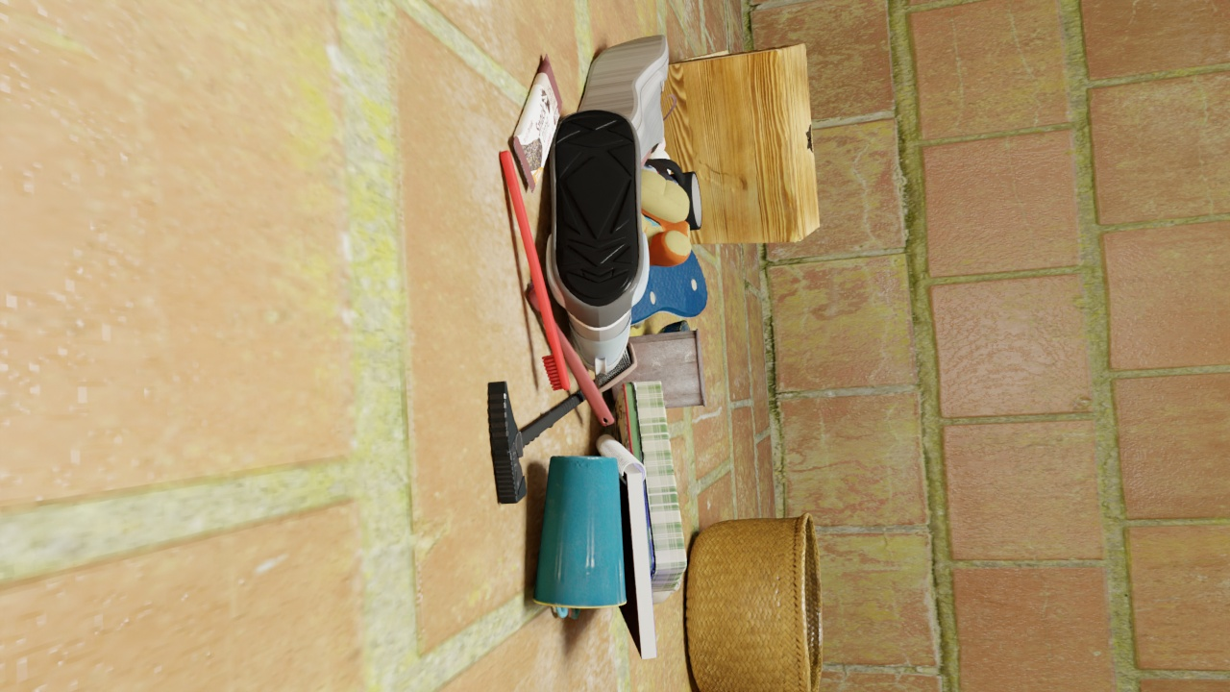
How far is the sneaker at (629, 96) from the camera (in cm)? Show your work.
Edge pixels: (641, 37), (641, 165)
Actual span across the line of sight ≈ 14.9 cm
Span in the image = 165 − 37 = 128 px
Focal length ≈ 880 px
Depth = focal length × actual span / span in the image = 880 × 14.9 / 128 = 102.4 cm
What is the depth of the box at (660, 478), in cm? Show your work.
Edge pixels: (636, 381), (668, 597)
Actual span across the line of sight ≈ 22.8 cm
Span in the image = √((668 − 636)² + (597 − 381)²) = 218 px
Depth = focal length × actual span / span in the image = 880 × 22.8 / 218 = 92.0 cm
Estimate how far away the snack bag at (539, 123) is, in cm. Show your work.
Edge pixels: (545, 55), (529, 191)
Actual span across the line of sight ≈ 12.9 cm
Span in the image = √((545 − 529)² + (191 − 55)²) = 137 px
Depth = focal length × actual span / span in the image = 880 × 12.9 / 137 = 82.9 cm
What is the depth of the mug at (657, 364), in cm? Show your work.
Edge pixels: (619, 382), (704, 382)
Actual span across the line of sight ≈ 10.0 cm
Span in the image = 704 − 619 = 85 px
Depth = focal length × actual span / span in the image = 880 × 10.0 / 85 = 103.5 cm
